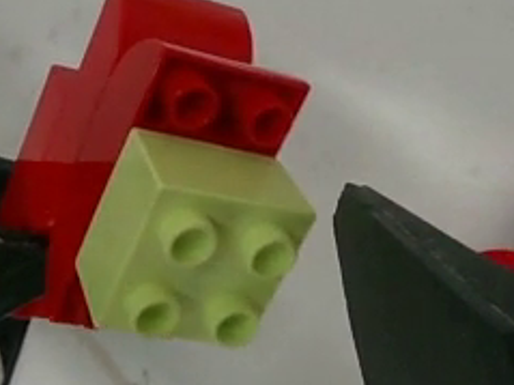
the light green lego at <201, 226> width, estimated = 3.6cm
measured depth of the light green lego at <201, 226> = 13.8cm
